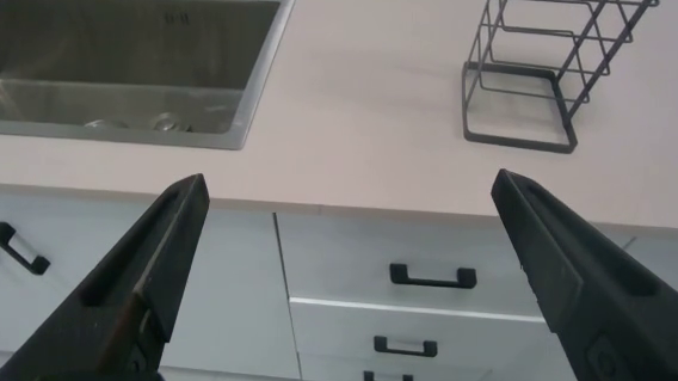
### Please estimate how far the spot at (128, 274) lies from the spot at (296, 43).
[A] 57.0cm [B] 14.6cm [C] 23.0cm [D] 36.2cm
A

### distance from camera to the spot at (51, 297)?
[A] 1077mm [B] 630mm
B

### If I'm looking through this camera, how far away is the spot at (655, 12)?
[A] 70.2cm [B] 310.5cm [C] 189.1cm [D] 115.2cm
A

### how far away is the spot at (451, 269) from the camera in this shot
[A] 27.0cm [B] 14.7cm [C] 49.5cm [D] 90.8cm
C

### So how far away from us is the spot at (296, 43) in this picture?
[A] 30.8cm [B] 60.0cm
B

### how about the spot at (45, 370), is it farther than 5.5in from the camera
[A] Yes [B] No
B

